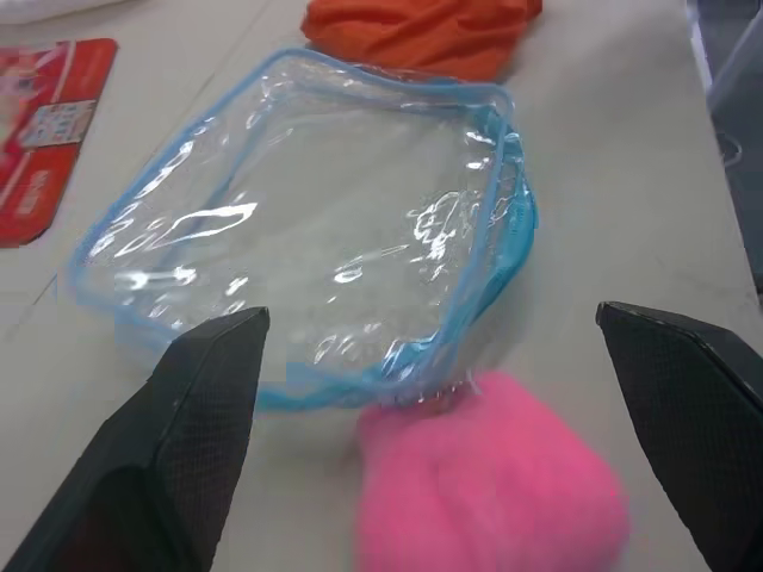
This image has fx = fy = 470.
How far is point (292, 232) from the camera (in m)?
0.277
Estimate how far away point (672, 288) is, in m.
0.239
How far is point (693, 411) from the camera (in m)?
0.071
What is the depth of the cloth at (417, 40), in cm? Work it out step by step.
True span ≈ 17.3 cm
Opposite edges: (311, 40), (518, 40)
Span in the image = 518 - 311 = 207 px
Distance = focal length × true span / span in the image = 470 × 17.3 / 207 = 39.3 cm
